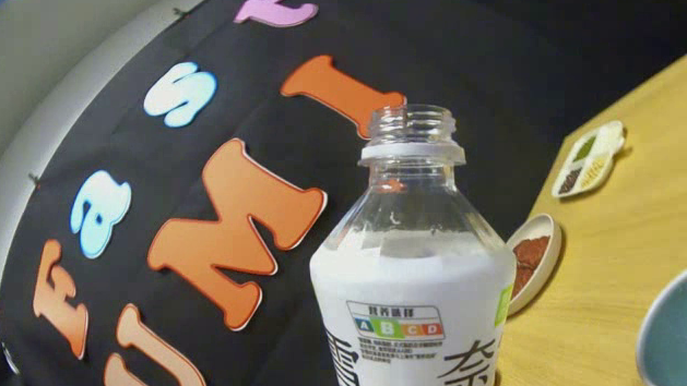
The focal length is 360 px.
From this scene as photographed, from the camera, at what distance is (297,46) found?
88.6cm

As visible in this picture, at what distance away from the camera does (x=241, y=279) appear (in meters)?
0.66

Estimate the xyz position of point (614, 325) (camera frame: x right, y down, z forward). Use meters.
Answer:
(0.242, 0.130, 0.233)

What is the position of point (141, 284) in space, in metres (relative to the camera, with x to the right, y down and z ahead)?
(-0.460, 0.200, 0.681)

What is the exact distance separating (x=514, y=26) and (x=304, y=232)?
0.91 metres

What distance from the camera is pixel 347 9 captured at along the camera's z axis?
36.96 inches

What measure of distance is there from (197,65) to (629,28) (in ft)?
4.02

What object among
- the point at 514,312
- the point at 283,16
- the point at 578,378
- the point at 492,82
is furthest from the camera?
the point at 283,16

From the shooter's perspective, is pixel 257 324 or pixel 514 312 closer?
pixel 514 312

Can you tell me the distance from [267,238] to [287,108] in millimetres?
341

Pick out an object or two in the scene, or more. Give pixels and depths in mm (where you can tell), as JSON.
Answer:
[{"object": "small white divided tray", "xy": [591, 160], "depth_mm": 509}, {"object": "clear plastic bottle", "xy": [412, 337]}, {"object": "small round dish", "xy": [533, 258], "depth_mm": 460}]

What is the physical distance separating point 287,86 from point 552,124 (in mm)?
646

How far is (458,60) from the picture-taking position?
83.9 cm

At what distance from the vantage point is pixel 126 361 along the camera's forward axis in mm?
633

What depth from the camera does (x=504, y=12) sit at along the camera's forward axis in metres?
0.91

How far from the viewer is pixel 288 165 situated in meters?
0.74

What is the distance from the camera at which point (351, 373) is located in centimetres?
8.7
